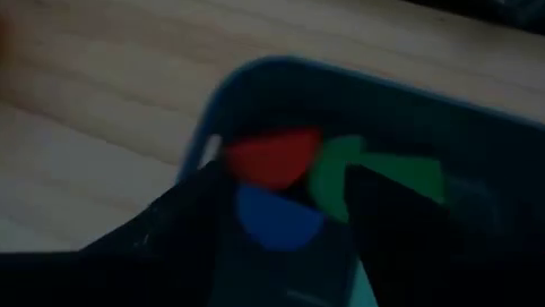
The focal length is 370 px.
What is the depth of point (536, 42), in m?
0.199
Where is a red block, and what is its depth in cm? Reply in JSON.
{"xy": [274, 156], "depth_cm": 16.1}
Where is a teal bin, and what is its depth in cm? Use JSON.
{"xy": [262, 71], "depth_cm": 14.6}
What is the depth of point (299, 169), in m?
0.162
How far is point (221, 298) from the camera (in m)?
0.171
